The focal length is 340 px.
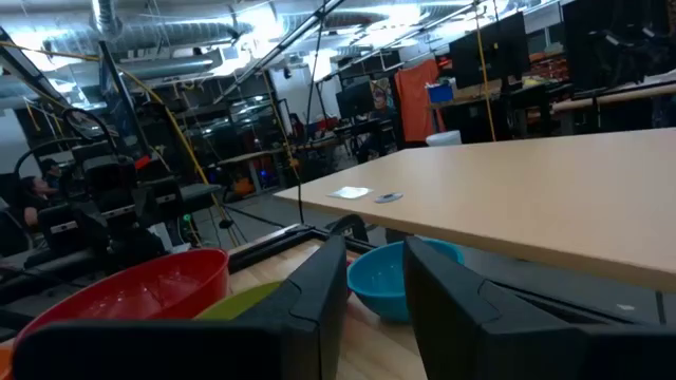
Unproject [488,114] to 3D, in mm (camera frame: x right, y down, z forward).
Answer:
(1250, -655, 2891)

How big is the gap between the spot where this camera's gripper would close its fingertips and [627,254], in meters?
0.408

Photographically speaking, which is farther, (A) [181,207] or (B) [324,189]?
(B) [324,189]

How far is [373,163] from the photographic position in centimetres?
156.5

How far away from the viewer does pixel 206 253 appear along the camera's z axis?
0.536 metres

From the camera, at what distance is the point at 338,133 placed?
16.154ft

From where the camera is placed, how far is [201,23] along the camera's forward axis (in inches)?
178.15

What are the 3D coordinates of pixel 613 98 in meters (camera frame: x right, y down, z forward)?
(1.704, -0.583, 2.123)

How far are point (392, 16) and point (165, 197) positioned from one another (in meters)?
5.639

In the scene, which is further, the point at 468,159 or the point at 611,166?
the point at 468,159

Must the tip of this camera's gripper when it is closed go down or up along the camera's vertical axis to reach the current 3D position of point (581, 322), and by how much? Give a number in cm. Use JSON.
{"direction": "down", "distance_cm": 11.0}

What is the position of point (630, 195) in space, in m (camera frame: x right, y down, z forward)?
(0.446, 0.006, 0.523)

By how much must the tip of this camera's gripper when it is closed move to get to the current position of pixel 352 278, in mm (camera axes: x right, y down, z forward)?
(5, 98, 353)

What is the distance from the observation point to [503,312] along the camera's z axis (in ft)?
0.199

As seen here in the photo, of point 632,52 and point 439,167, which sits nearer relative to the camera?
point 439,167

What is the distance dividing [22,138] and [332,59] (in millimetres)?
4339

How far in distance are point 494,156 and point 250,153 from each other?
491.0 centimetres

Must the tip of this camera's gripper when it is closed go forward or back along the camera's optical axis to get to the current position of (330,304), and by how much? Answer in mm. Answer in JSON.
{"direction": "back", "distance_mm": 40}

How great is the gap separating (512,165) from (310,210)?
1.936 ft

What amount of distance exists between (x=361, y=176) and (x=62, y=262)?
0.935 m

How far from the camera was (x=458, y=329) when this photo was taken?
6.6 cm

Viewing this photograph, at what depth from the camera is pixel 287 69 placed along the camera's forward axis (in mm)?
5587

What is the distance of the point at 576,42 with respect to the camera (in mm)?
2472

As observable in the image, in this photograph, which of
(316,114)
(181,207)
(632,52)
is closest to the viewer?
(181,207)

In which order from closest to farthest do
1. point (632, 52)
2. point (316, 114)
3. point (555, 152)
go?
point (555, 152)
point (632, 52)
point (316, 114)

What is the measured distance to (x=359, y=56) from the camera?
565.4 centimetres

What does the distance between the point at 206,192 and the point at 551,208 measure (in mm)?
1075
